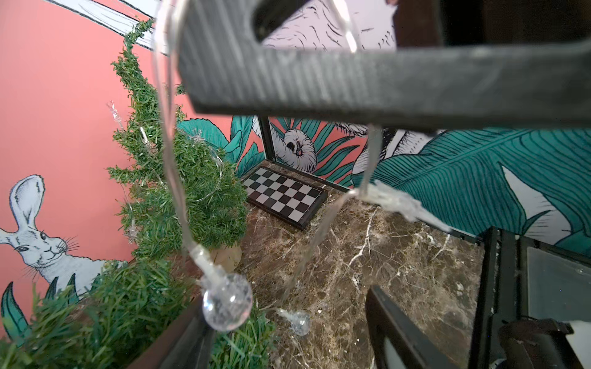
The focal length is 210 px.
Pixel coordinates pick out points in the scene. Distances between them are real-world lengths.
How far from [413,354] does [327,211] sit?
0.546 m

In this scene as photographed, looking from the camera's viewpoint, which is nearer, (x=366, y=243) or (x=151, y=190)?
(x=151, y=190)

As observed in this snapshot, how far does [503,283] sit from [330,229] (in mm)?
351

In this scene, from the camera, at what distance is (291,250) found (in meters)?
0.523

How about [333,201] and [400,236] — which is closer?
[400,236]

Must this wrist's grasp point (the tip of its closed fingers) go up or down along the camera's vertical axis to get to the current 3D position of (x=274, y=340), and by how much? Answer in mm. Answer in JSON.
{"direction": "down", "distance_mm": 233}

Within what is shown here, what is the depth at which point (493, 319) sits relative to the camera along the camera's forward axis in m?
0.358

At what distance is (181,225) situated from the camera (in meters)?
0.347

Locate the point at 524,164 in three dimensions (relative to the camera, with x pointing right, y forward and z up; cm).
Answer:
(44.8, 39.6, 2.6)

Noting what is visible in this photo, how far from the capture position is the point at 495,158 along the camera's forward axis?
41.9 cm

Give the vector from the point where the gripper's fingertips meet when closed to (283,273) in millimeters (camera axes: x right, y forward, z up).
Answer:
(-16, 387, -155)

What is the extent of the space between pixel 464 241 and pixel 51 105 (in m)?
0.916

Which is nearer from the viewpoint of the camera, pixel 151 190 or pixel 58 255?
pixel 151 190

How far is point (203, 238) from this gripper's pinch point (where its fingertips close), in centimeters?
30.2

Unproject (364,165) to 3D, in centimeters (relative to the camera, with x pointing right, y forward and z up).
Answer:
(22.7, 63.6, 3.8)

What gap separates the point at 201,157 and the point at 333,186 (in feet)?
1.768

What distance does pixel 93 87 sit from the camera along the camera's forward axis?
446 mm

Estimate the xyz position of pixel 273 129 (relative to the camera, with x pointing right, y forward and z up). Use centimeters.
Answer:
(-6.9, 83.1, 18.7)

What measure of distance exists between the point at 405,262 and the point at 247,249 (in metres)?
0.378

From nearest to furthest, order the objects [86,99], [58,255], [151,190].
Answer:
[151,190] → [86,99] → [58,255]

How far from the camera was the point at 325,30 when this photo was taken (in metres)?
0.502

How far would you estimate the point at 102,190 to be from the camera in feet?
1.657

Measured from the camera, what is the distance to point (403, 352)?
2.60 inches

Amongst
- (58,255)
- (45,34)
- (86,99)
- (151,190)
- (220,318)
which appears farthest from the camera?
(58,255)

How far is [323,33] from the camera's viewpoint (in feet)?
1.662

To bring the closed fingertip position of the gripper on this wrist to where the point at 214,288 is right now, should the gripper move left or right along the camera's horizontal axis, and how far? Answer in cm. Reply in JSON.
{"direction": "left", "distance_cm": 2.7}

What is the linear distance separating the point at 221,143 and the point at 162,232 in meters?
0.436
